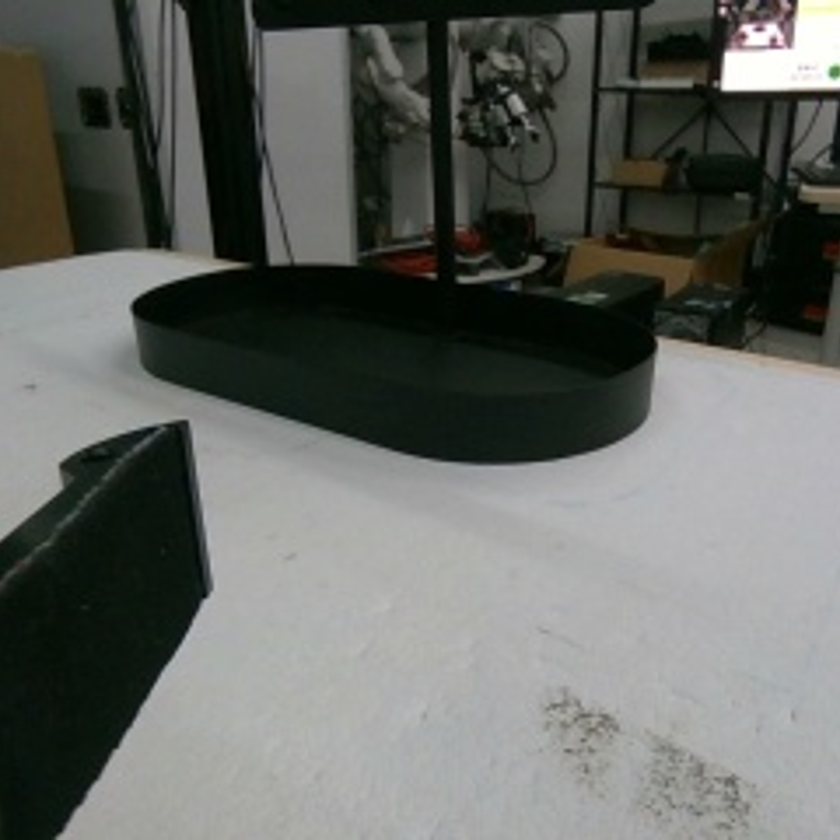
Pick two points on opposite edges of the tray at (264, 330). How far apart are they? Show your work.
Physical size ≈ 25.5 cm
Opposite edges: (135, 321), (650, 403)
Apparent size = √((650 - 135)² + (403 - 321)²) = 521 px
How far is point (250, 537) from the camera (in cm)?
25.1
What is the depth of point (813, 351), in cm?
257.3
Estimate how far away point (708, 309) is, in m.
1.74
